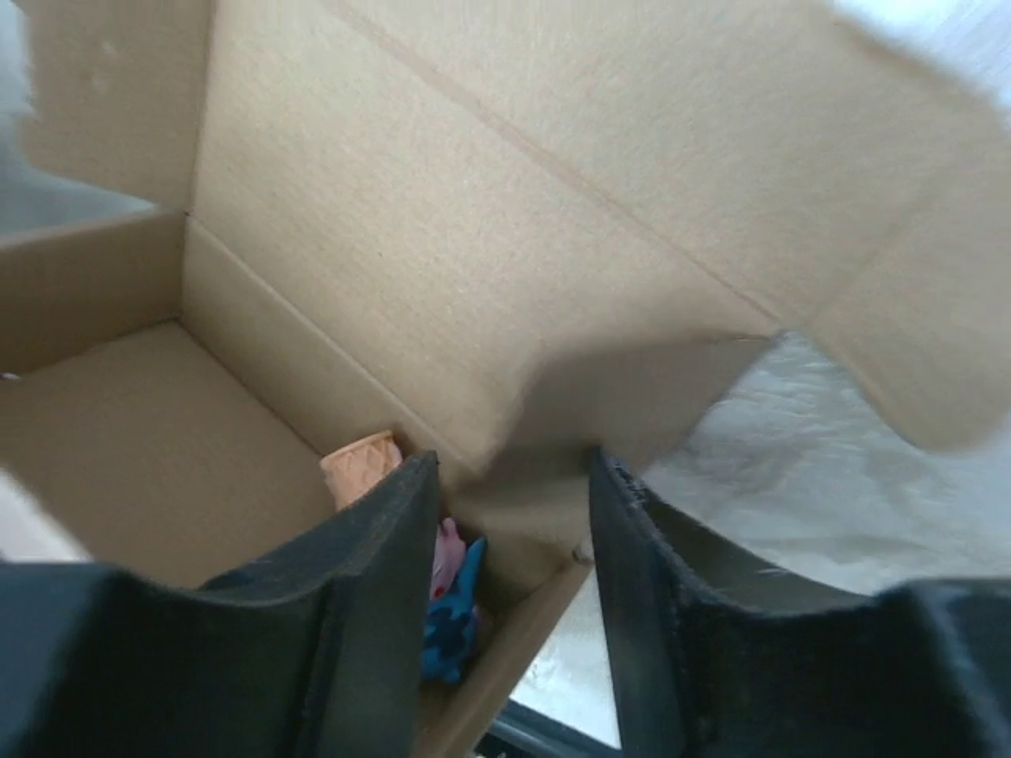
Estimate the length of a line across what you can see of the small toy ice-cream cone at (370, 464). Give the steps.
True size ≈ 2.4 cm
Edge pixels: (327, 486), (399, 450)
Size in the image = √((399 - 327)² + (486 - 450)²) = 80 px
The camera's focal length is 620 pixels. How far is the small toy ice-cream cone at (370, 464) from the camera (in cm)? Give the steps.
Distance from the camera = focal length × true size / size in the image = 620 × 2.4 / 80 = 18.6 cm
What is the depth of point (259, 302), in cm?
21.5
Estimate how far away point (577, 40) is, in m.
0.13
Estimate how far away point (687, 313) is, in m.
0.14
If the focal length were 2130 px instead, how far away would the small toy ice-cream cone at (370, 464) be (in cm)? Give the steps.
Distance from the camera = focal length × true size / size in the image = 2130 × 2.4 / 80 = 63.9 cm
